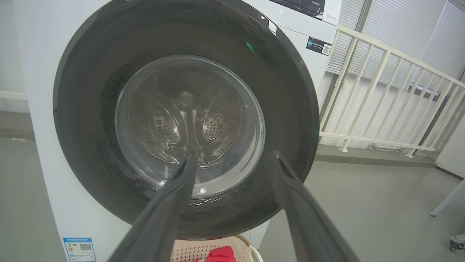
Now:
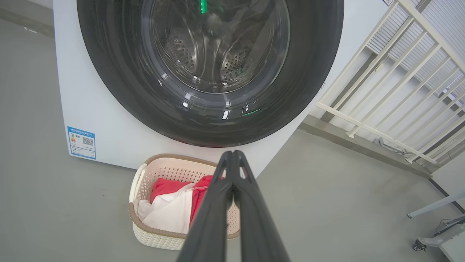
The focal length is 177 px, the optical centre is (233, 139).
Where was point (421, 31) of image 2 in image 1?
[368, 45]
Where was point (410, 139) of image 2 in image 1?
[400, 136]
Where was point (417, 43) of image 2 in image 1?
[369, 54]
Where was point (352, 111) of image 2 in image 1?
[337, 128]
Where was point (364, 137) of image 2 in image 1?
[357, 147]
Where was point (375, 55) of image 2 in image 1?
[337, 75]
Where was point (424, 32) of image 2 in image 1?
[371, 45]
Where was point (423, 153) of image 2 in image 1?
[418, 145]
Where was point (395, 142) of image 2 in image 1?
[387, 143]
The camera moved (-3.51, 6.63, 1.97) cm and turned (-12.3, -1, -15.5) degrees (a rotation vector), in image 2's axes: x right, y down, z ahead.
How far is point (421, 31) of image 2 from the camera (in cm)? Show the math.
Match in image 1: (368, 45)
Lens distortion: too large to triangulate
Depth ≈ 112.0 cm
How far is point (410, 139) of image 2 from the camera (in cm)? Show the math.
Match in image 1: (400, 136)
Lens distortion: too large to triangulate
Depth ≈ 170.8 cm
